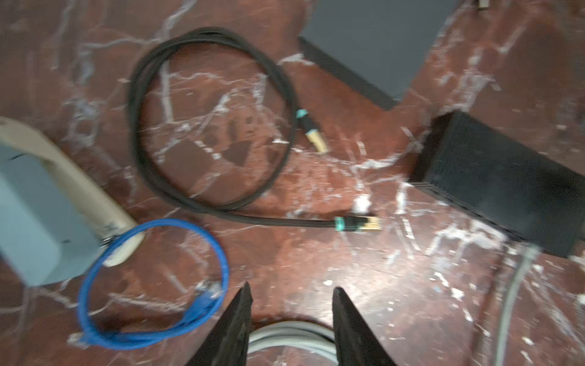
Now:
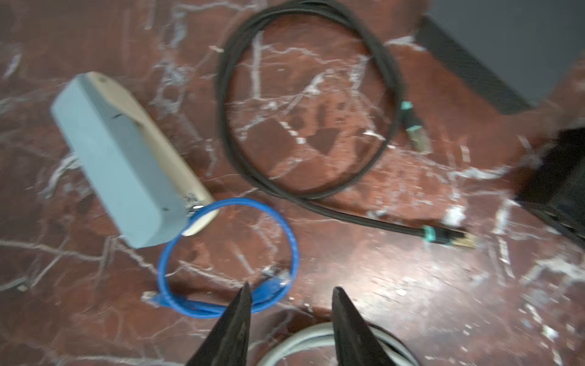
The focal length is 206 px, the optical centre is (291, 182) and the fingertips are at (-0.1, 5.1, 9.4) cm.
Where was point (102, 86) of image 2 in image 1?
[1, 129]
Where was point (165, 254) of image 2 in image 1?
[84, 290]
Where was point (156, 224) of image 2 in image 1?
[55, 259]
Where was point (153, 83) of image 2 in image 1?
[64, 120]
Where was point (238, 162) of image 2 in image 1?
[153, 185]
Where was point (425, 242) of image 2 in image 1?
[340, 231]
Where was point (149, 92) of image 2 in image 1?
[60, 129]
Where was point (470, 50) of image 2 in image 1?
[341, 61]
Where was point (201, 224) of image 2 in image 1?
[126, 252]
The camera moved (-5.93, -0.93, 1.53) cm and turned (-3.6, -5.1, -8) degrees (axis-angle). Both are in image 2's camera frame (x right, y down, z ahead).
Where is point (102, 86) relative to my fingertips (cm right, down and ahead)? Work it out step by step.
In image 1: (1, 129)
Lens distortion: small
With the camera's turn undone = (1, 129) rotated by (3.6, 5.1, 8) degrees = (54, 86)
Disparity in x = 54 - 102 = -48 px
Pixels from centre = 54 - 291 = -237 px
Depth = (focal length · move right - pixels from centre · move ahead) / disparity = (206 · (-5.93) - (-237) · 1.53) / (-48) = (-1221.58 - (-362.61)) / (-48) = -858.97 / (-48) = 17.9 cm
Right of the camera ≈ -16.5 cm
Down from the camera ≈ -7.8 cm
From the fingertips = (right, down, depth) - fingertips = (-16.5, -7.8, 17.9) - (-0.1, 5.1, 9.4) = (-16.4, -12.9, 8.5) cm
Is that point where the fingertips would close? no
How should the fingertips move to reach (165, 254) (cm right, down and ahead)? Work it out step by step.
In image 1: (84, 290)
Lens distortion: small
With the camera's turn undone = (84, 290) rotated by (3.6, 5.1, 8) degrees = (112, 241)
Disparity in x = 112 - 165 = -53 px
Pixels from centre = 112 - 291 = -179 px
Depth = (focal length · move right - pixels from centre · move ahead) / disparity = (206 · (-5.93) - (-179) · 1.53) / (-53) = (-1221.58 - (-273.87)) / (-53) = -947.71 / (-53) = 17.9 cm
Right of the camera ≈ -11.0 cm
Down from the camera ≈ 5.8 cm
From the fingertips = (right, down, depth) - fingertips = (-11.0, 5.8, 17.9) - (-0.1, 5.1, 9.4) = (-10.9, 0.7, 8.5) cm
Is that point where the fingertips would close? no
